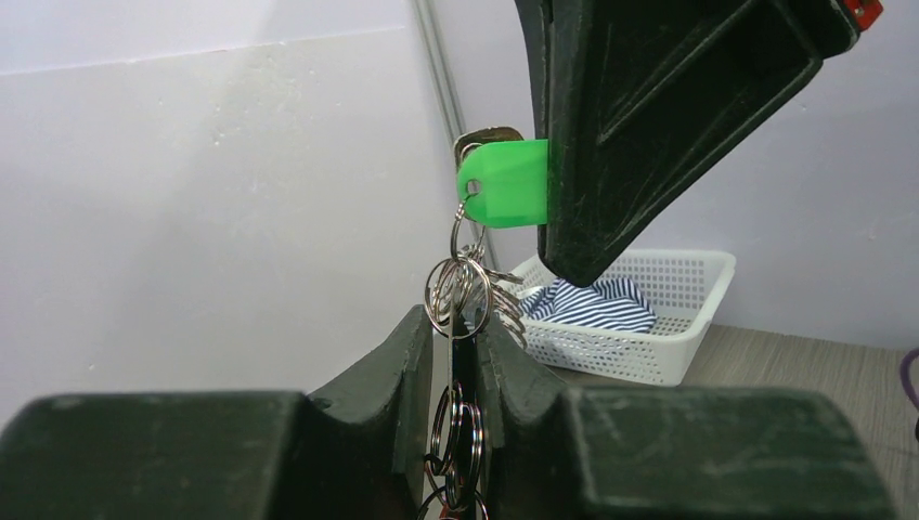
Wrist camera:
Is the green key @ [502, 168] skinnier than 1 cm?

No.

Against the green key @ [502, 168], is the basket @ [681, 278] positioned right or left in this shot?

right

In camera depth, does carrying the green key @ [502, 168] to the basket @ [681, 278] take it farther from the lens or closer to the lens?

farther

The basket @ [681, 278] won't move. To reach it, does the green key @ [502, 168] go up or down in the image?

down

